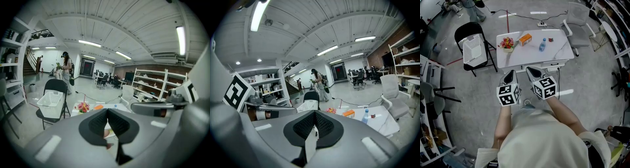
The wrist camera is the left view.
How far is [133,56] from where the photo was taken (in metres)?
3.223

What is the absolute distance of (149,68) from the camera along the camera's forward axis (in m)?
2.754

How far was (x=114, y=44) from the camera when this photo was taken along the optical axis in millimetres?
2394

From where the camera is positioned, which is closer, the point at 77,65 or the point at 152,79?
the point at 152,79

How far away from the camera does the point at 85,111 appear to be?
502 mm

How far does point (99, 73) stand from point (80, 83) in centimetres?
158.6

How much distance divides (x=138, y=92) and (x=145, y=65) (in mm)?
2159

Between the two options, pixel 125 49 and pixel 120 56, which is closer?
pixel 125 49

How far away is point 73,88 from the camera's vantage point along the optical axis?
2.242 m

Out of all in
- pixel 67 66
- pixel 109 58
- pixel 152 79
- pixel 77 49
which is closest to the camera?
pixel 67 66

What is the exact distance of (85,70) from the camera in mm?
5340

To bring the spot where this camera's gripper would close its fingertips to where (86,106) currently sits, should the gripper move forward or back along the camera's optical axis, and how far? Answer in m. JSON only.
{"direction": "forward", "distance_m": 0.421}

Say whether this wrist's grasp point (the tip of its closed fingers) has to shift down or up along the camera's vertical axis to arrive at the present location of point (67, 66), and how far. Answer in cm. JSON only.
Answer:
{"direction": "up", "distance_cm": 64.7}

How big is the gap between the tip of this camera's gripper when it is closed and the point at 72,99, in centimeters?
179.1

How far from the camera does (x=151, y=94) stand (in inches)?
81.14

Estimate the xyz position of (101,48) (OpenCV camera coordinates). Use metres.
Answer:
(-0.323, -2.391, 2.932)

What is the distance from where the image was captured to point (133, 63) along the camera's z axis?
4.071 m

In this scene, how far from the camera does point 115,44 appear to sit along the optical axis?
2.400m

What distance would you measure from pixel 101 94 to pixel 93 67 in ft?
13.004

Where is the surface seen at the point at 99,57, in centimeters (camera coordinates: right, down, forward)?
(-71.0, -278.7, 483.5)

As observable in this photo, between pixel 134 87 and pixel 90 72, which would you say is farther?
pixel 90 72

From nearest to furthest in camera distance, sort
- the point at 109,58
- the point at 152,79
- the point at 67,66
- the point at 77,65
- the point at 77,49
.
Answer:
1. the point at 67,66
2. the point at 152,79
3. the point at 77,49
4. the point at 77,65
5. the point at 109,58

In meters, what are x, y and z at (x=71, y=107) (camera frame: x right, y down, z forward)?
(-0.945, 0.631, 1.090)

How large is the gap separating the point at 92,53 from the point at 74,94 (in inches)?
174.48

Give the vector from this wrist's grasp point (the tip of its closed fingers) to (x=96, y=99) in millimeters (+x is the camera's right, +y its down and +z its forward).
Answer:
(-405, 561, 1723)

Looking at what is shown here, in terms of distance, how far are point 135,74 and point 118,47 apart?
237.4 cm

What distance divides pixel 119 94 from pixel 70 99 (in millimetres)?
2486
